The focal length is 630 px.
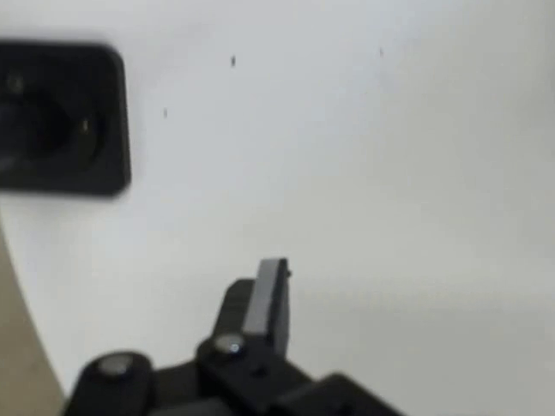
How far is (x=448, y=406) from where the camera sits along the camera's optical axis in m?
0.327

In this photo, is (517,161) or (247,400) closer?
(247,400)

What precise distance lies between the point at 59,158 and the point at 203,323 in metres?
0.113

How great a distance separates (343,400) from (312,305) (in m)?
0.235

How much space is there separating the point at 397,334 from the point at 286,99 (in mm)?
132

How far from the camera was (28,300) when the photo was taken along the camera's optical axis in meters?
0.366

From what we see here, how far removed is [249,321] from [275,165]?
0.616 feet

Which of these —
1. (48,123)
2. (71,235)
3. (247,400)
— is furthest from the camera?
(71,235)

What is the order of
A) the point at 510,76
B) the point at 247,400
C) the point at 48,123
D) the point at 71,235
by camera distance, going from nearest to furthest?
1. the point at 247,400
2. the point at 510,76
3. the point at 48,123
4. the point at 71,235

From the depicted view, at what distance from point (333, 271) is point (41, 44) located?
17.8 cm

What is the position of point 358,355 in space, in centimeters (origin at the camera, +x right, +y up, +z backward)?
(4.3, -7.8, -33.0)

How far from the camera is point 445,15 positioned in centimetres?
27.2

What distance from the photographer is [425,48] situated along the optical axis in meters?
0.278

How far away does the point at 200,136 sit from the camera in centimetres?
31.5

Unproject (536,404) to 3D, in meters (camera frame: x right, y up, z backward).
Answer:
(0.135, -0.102, -0.315)

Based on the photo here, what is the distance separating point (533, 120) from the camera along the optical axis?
0.903 feet

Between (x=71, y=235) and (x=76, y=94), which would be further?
(x=71, y=235)

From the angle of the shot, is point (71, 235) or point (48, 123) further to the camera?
point (71, 235)

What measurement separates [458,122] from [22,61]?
8.20 inches

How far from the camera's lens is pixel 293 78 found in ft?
0.969

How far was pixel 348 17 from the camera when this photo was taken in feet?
0.925

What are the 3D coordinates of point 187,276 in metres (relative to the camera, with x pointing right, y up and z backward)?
(-0.047, -0.036, -0.340)

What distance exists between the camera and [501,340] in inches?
12.18
